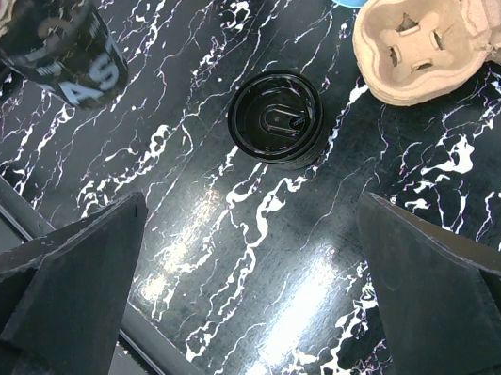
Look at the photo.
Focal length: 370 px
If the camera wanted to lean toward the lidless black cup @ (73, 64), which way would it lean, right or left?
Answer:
left
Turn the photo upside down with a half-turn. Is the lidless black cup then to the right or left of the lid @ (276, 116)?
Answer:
right
